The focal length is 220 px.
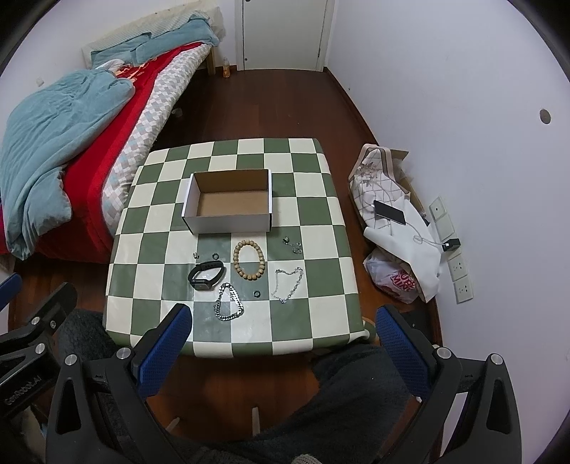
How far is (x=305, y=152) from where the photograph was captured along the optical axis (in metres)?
0.601

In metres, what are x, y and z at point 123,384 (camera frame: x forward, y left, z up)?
(0.045, 0.051, -0.045)

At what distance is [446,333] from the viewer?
2.301 ft

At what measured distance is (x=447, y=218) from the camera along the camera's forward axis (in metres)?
0.715

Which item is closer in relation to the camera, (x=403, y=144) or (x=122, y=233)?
(x=122, y=233)

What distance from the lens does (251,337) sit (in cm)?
38.3

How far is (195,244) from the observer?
45.6cm

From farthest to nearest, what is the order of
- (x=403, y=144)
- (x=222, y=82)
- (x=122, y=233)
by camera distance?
(x=222, y=82) > (x=403, y=144) > (x=122, y=233)

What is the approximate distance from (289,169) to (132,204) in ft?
1.462

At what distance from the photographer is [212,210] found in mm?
495

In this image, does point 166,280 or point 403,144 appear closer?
point 166,280

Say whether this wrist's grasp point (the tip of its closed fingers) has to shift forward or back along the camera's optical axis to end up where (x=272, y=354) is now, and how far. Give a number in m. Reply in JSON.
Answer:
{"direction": "forward", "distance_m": 0.251}

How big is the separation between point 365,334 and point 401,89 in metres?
1.191

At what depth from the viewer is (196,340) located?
1.213ft

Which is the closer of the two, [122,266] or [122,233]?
[122,266]

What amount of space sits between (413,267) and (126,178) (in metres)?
0.997

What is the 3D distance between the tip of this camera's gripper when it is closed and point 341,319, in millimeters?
322

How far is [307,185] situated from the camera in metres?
0.545

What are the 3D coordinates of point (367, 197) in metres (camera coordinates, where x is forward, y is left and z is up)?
(0.846, -0.348, 0.186)

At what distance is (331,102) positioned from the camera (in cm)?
155.0

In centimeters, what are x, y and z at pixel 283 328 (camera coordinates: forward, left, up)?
(39.5, -0.1, -16.2)

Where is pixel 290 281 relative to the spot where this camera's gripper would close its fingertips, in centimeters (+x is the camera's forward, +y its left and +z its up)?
(30.7, -1.3, -4.1)

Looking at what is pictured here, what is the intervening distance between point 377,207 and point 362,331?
22.47 inches

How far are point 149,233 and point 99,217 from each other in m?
0.231

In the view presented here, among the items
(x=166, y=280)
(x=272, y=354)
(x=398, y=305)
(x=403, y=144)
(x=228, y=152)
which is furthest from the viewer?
(x=403, y=144)

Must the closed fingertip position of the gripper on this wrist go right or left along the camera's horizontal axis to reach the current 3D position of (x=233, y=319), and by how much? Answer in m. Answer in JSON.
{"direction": "left", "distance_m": 0.096}

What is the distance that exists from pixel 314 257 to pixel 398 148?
0.958 meters
